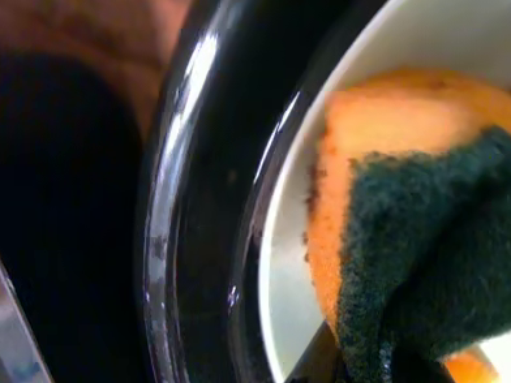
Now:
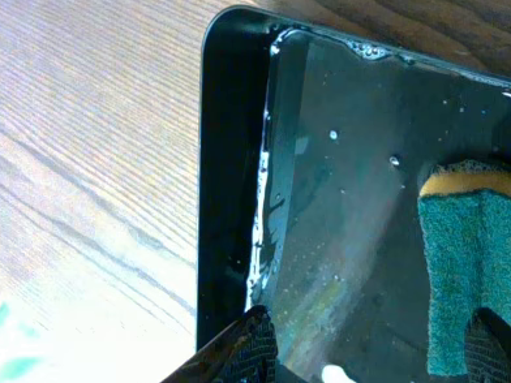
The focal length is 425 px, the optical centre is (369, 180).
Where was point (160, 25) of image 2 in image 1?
out of view
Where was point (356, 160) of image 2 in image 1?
out of view
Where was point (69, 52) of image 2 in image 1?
out of view
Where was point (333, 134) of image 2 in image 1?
out of view
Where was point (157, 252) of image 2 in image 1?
out of view
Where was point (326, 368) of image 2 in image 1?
out of view
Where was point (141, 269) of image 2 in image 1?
out of view
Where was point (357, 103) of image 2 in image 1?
out of view
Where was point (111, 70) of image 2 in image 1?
out of view
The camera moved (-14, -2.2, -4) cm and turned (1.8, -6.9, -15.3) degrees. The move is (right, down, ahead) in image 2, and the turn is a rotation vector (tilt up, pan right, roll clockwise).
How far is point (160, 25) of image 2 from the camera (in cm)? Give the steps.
Match in image 1: out of view, so can't triangulate
Estimated depth: about 25.2 cm
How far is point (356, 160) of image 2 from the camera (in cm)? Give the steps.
Match in image 1: out of view, so can't triangulate
Estimated depth: about 21.0 cm
